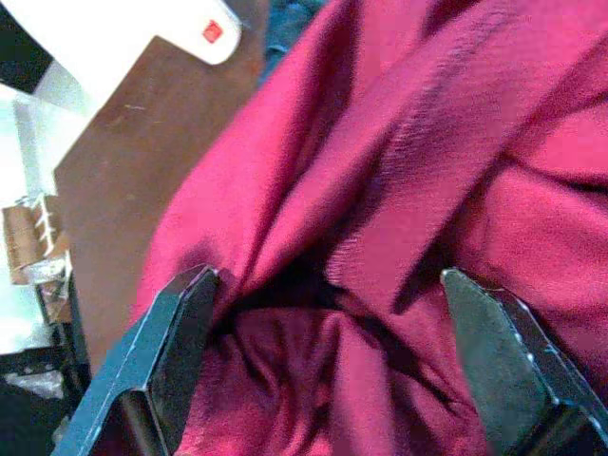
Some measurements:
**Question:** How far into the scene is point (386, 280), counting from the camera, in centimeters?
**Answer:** Depth: 11 cm.

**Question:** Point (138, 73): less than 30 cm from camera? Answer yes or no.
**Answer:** no

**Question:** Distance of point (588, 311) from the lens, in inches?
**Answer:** About 3 in from the camera.

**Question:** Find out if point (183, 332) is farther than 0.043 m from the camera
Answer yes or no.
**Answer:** yes

